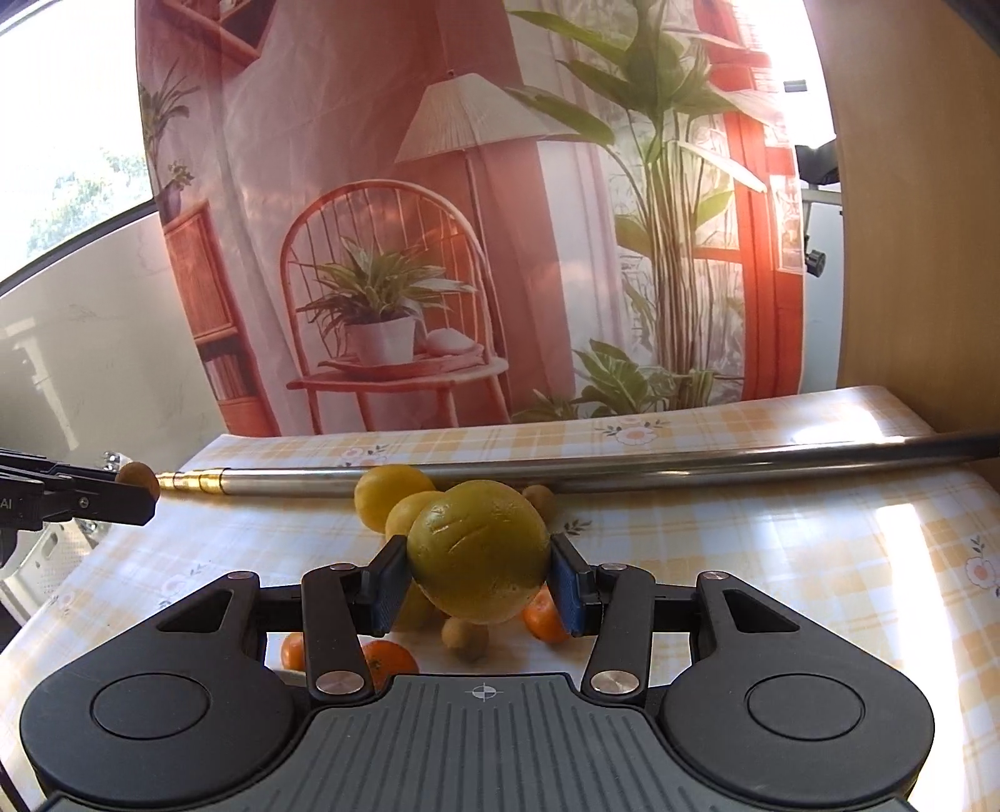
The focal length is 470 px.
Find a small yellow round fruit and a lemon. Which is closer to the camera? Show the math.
Small yellow round fruit: at (380, 486), depth ≈ 33.8 cm
Lemon: at (477, 545), depth ≈ 12.0 cm
Depths: 12.0 < 33.8
Answer: lemon
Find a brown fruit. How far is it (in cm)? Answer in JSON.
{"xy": [463, 638], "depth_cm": 23.5}
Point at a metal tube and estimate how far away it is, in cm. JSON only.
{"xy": [730, 466], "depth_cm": 31.2}
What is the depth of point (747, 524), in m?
0.281
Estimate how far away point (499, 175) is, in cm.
62.1
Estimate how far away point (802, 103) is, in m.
0.471
